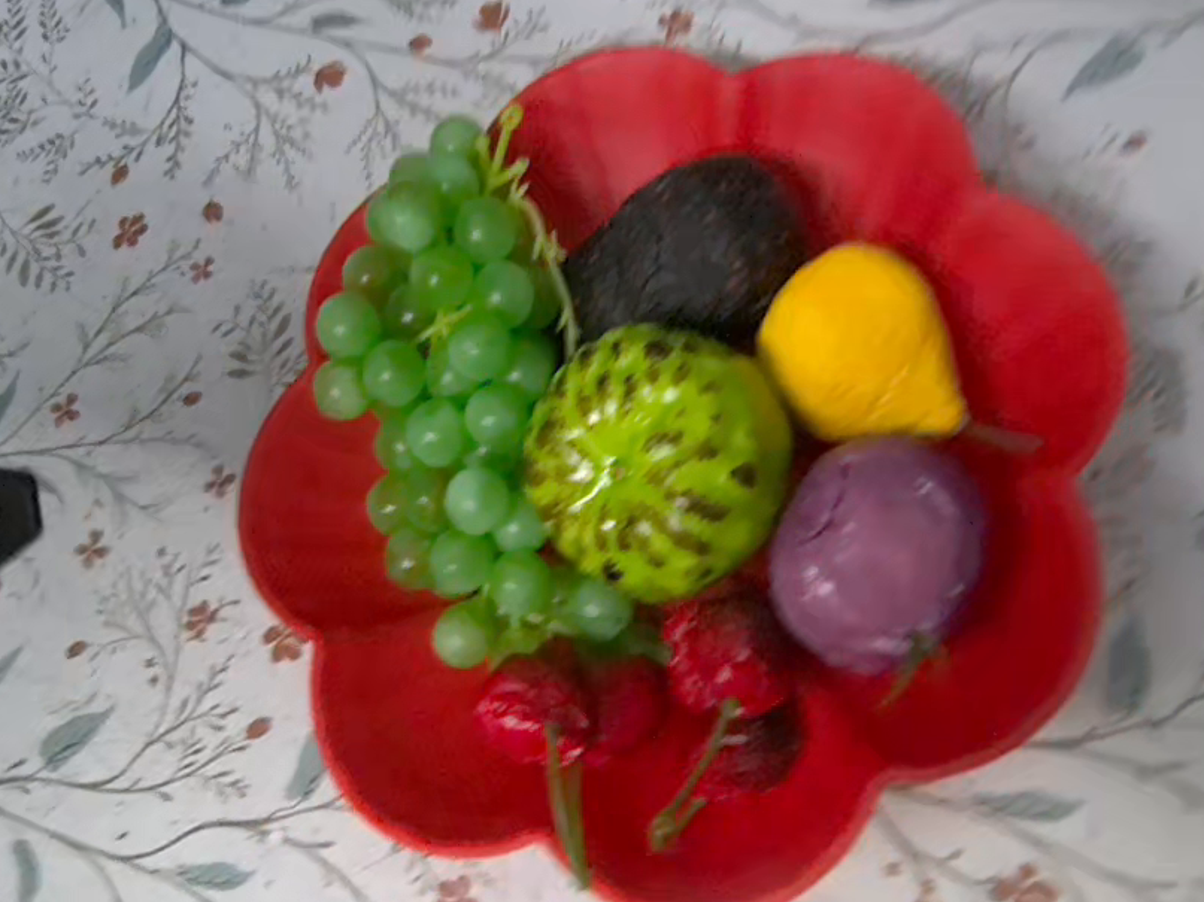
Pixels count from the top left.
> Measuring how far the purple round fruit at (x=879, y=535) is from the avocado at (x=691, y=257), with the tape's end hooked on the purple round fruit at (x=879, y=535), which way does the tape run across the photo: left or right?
Left
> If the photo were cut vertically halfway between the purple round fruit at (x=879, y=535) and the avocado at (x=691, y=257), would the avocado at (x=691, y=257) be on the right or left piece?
Left
